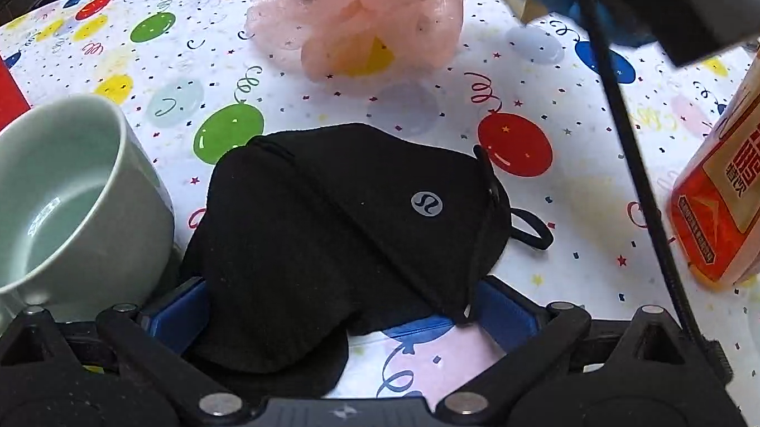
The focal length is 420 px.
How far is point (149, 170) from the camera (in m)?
0.129
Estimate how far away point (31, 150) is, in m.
0.135
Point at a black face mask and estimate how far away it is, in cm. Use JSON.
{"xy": [325, 233], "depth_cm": 15.0}
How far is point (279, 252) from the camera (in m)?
0.138
